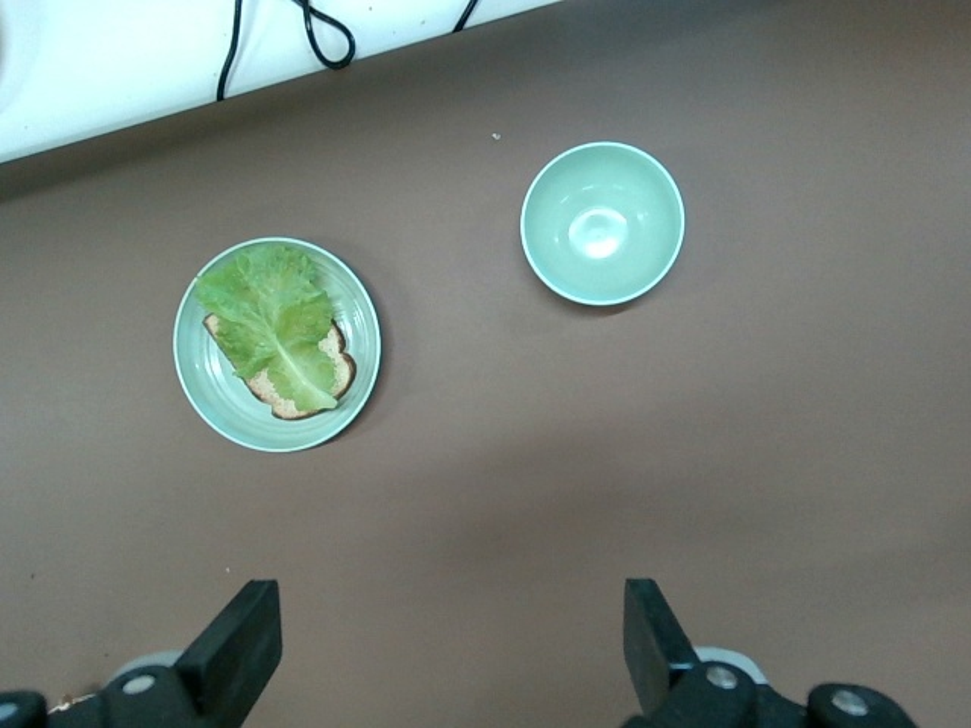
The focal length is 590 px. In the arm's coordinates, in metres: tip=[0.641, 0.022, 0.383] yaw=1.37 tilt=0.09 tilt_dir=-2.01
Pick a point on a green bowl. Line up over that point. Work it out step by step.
Green bowl: pixel (601, 223)
Spot straight below the gripper: (516, 408)
Gap right in the picture ≈ 0.079 m
Gap up in the picture ≈ 0.167 m
Picture right, in the arm's axes = (cos(yaw), sin(yaw)) = (cos(1.37), sin(1.37)) = (0.199, 0.980)
Picture up, in the arm's axes = (-sin(yaw), cos(yaw)) = (-0.980, 0.199)
Move = gap right × picture right + gap up × picture up = 0.079 × (0.199, 0.980) + 0.167 × (-0.980, 0.199) = (-0.148, 0.111) m
Target = tip + move = (0.641, 0.022) + (-0.148, 0.111) = (0.493, 0.133) m
Distance to move = √((-0.148)² + 0.111²) = 0.185 m
Lined up to begin with (within 0.02 m)? 0.185 ≥ 0.02, so no
